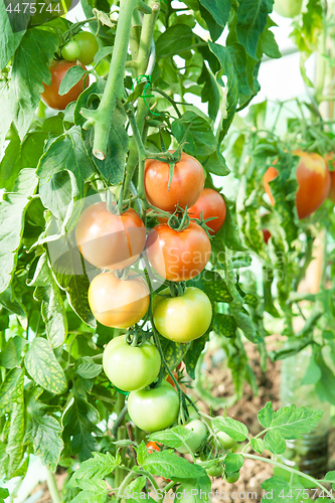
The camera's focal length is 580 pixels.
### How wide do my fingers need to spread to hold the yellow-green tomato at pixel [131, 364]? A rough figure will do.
Approx. 6 cm

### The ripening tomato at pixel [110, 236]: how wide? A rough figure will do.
Approx. 7 cm

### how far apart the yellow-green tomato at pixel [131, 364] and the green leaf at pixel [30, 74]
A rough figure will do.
Approx. 32 cm

